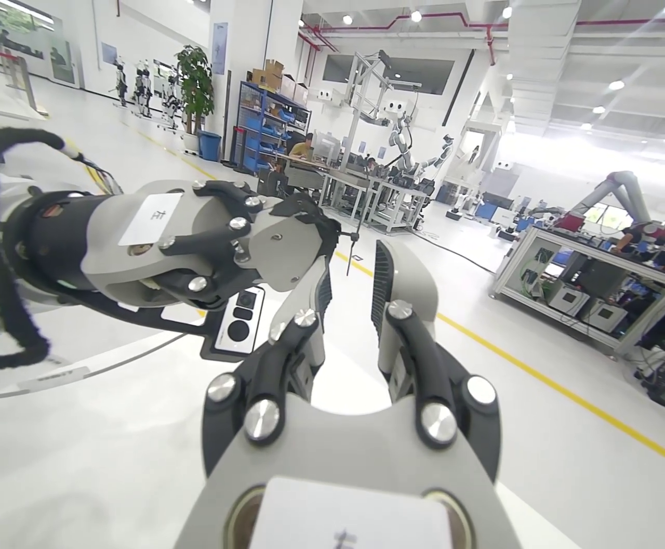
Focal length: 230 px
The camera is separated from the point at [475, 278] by 323.0 cm.
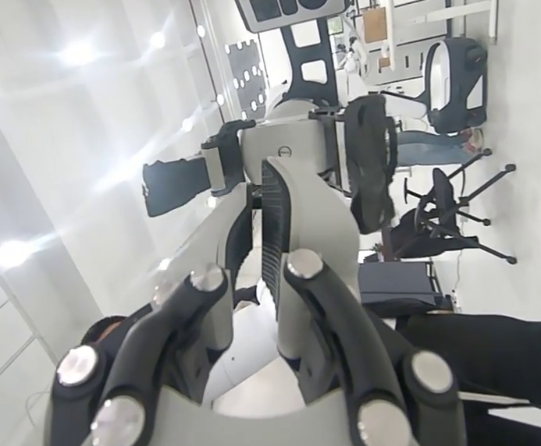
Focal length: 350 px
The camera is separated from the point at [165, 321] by 8.0 cm.
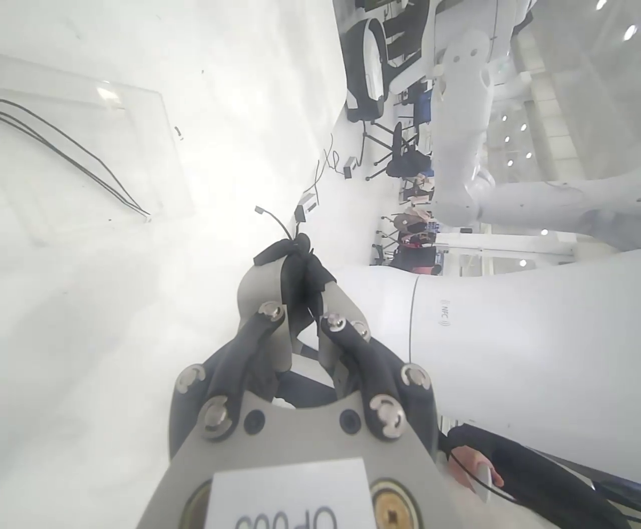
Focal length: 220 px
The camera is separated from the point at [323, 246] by 212.9 cm.
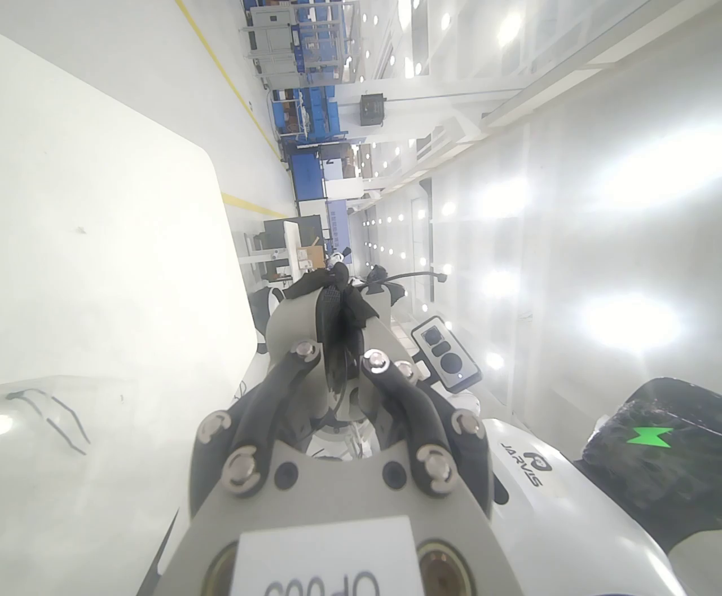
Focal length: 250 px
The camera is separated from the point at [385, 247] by 709.5 cm.
